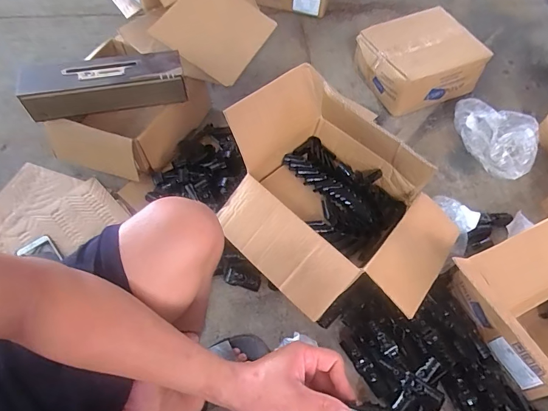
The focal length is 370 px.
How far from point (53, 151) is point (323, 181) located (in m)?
0.811

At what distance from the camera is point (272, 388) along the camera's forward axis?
1.256 ft

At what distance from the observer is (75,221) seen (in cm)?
99.9

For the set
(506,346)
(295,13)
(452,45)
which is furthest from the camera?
(295,13)

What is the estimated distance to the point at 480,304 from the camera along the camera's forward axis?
756 mm

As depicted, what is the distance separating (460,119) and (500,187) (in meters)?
0.228

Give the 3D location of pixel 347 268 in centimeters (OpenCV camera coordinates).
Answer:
(14.2, 12.1, 71.0)

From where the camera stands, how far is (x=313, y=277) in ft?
2.381

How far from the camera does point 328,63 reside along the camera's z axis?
132.1 centimetres

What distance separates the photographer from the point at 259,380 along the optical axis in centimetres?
39.2

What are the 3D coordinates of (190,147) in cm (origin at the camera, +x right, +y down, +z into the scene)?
(-24.4, -17.0, 108.4)

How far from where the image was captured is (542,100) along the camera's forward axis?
1.254 meters

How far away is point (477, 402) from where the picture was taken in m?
0.703

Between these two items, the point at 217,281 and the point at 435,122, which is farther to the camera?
the point at 435,122

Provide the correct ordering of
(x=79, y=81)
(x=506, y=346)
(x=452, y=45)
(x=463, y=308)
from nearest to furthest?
(x=506, y=346) → (x=463, y=308) → (x=79, y=81) → (x=452, y=45)

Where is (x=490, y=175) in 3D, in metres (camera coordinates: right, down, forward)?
(0.621, -0.085, 1.059)

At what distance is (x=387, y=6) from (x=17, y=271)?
1.613 meters

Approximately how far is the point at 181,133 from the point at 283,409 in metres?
0.854

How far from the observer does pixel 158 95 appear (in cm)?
99.4

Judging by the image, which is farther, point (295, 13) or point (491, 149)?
point (295, 13)

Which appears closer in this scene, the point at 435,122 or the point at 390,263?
the point at 390,263

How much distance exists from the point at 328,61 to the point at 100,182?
0.860m

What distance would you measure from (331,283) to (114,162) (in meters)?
0.689
